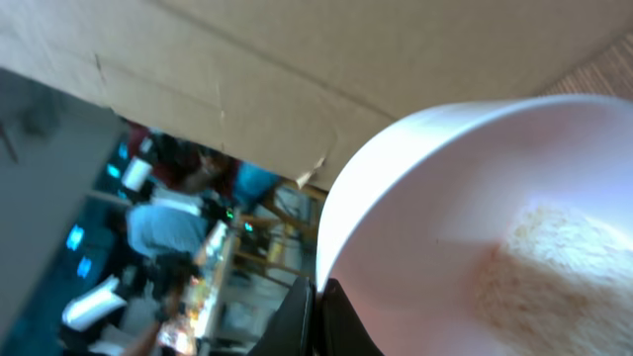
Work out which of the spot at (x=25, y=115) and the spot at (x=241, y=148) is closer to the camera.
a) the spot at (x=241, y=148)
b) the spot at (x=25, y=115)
a
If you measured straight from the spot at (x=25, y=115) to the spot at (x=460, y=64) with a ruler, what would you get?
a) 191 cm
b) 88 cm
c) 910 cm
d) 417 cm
d
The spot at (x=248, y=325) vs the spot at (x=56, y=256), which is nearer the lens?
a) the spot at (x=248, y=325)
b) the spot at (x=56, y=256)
a
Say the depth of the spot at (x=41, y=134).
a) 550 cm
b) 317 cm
b
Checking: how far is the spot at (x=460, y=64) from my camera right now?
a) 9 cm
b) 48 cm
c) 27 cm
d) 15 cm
c
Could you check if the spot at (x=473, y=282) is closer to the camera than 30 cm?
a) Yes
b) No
a
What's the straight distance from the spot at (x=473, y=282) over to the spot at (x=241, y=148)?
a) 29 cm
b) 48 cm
a
